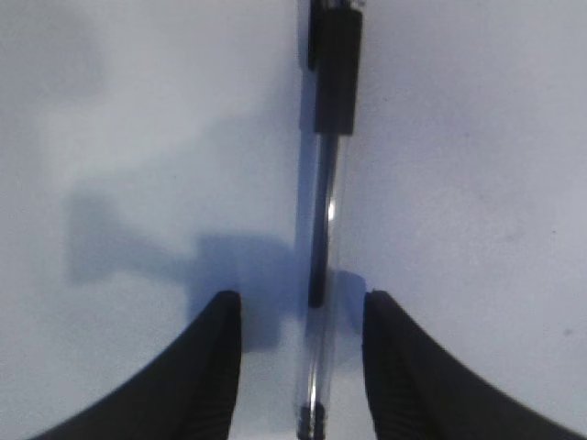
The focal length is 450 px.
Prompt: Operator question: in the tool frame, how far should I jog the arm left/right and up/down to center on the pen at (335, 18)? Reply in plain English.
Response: The alignment correction needed for the pen at (335, 18) in the gripper's own frame is 0.8 centimetres right and 7.6 centimetres up.

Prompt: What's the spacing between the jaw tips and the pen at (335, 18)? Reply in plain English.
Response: From the fingertips, the distance to the pen at (335, 18) comes to 7.8 centimetres.

